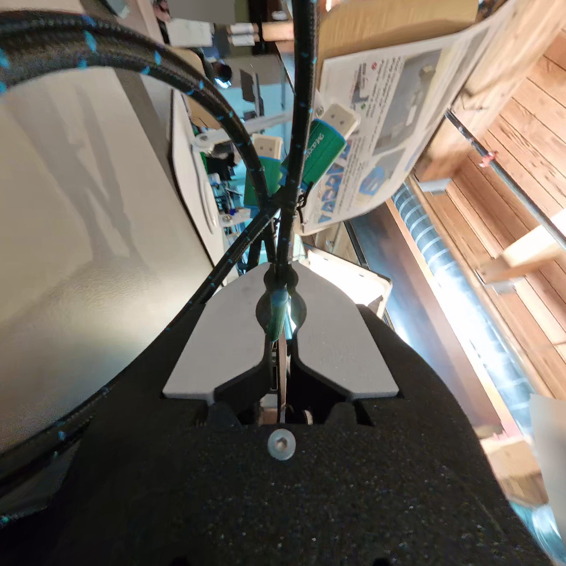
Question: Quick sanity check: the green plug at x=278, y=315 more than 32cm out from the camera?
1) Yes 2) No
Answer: 2) No

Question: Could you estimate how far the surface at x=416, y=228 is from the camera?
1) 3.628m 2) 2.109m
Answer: 2) 2.109m

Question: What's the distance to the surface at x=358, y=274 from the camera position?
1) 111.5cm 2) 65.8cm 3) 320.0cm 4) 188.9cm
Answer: 2) 65.8cm

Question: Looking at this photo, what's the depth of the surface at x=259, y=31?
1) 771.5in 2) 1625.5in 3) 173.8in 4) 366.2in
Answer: 3) 173.8in

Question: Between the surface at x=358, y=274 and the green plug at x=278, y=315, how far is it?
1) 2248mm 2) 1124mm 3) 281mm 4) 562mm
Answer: 4) 562mm

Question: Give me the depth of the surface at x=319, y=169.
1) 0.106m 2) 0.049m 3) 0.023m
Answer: 1) 0.106m

